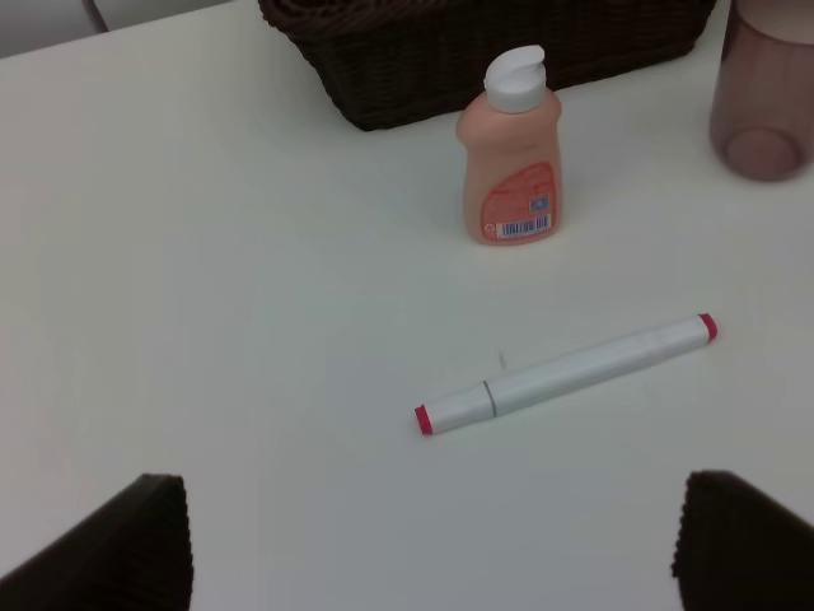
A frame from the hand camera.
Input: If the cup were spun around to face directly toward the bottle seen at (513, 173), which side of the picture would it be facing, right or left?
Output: left
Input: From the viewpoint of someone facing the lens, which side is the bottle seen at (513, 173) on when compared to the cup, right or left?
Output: right
